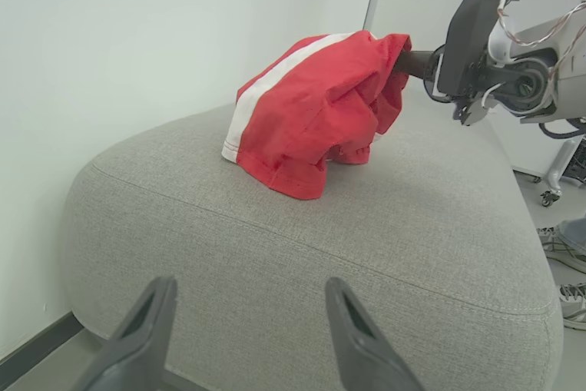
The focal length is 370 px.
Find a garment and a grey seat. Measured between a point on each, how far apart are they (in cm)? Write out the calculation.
Garment: at (322, 100), depth ≈ 34.5 cm
Grey seat: at (417, 229), depth ≈ 35.1 cm
Offset across the image ≈ 15.0 cm
Depth offset = 35.1 - 34.5 = 0.6 cm
Total distance = sqrt(offset across the image^2 + depth offset^2) = sqrt(15.0^2 + 0.6^2) = 15.0 cm
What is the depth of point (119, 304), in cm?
44.4
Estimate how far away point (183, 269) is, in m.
0.38
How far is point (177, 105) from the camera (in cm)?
63.6
